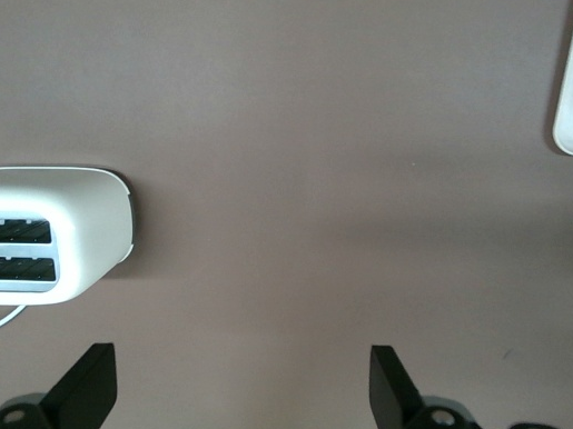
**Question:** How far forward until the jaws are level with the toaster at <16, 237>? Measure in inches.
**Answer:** ~11.8 inches

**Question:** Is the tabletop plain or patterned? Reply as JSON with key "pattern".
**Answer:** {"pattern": "plain"}

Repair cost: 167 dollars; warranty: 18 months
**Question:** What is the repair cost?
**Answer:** 167 dollars

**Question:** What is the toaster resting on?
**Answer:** The toaster is on a plain greyish-brown surface.

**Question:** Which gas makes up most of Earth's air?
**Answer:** Nitrogen

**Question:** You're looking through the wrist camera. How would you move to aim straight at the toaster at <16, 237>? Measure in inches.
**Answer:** 10.4 inches to the left, 0.2 inches up

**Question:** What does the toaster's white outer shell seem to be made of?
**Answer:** Smooth, glossy plastic

